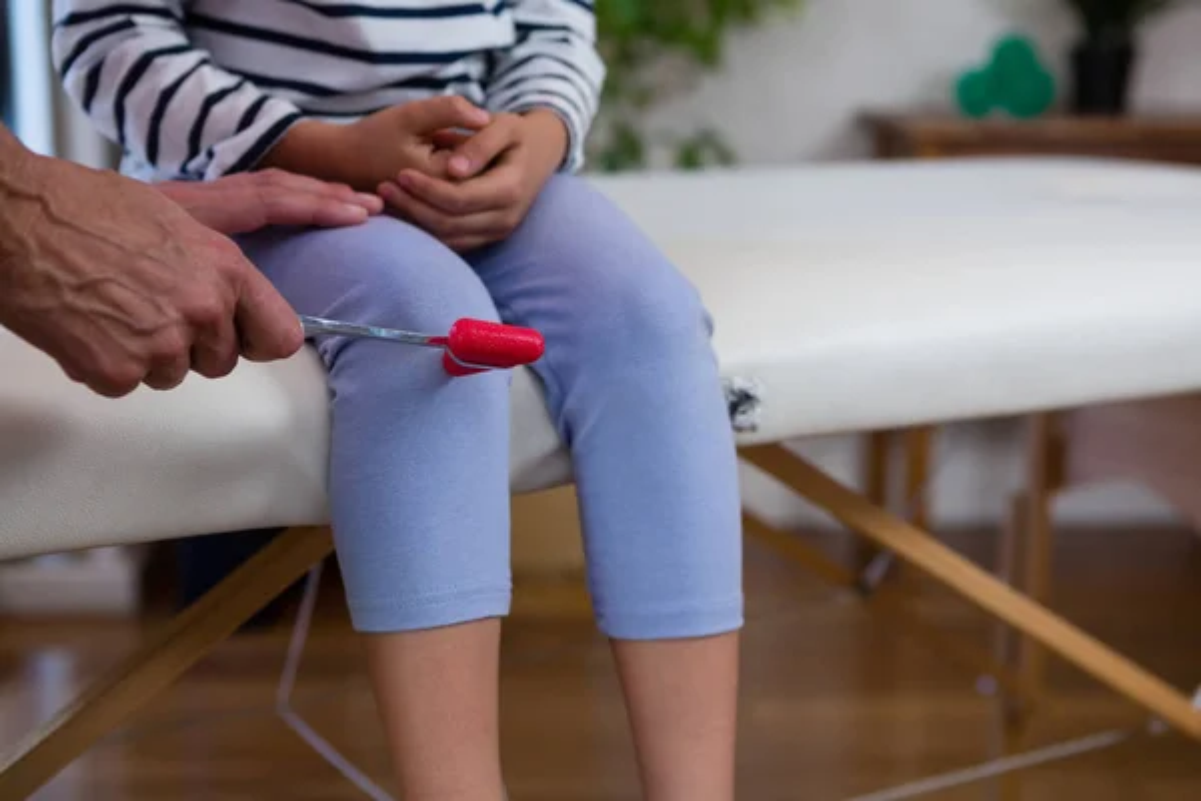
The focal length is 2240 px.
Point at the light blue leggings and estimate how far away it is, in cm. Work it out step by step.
Location: (461, 425)
Edges: (261, 233), (741, 581)
Size in the image = sqrt((741 - 261)**2 + (581 - 233)**2) = 593 px
Physical size ~ 35.0 cm
Distance from the camera = focal length * physical size / size in the image = 2240 * 35.0 / 593 = 132.2 cm
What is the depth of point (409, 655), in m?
1.258
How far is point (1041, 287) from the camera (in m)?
1.506
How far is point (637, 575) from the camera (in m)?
1.318
